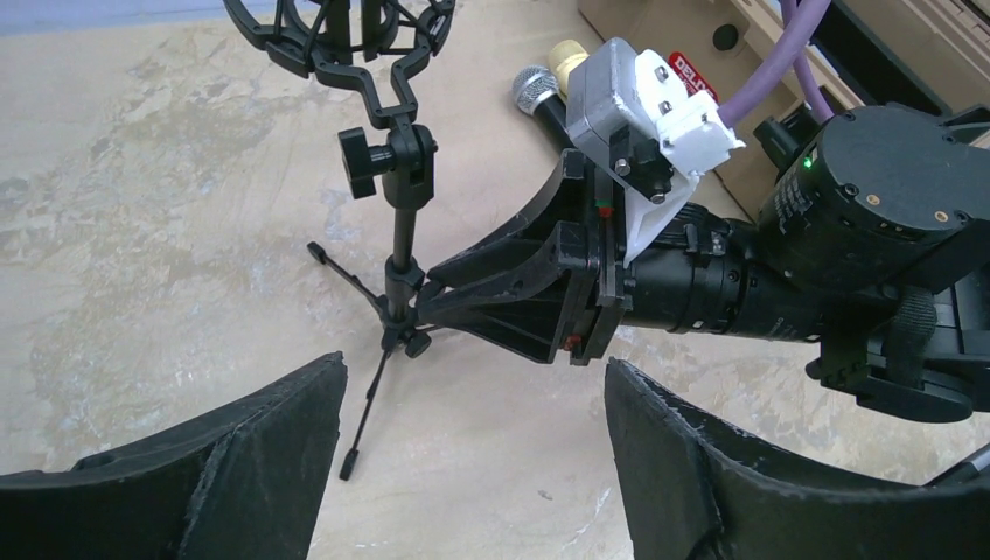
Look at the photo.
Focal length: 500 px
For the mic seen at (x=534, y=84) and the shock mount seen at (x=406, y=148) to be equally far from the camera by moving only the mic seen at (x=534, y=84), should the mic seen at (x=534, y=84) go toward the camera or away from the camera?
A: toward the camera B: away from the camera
A: toward the camera
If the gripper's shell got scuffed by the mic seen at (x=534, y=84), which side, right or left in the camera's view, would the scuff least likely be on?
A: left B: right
A: left
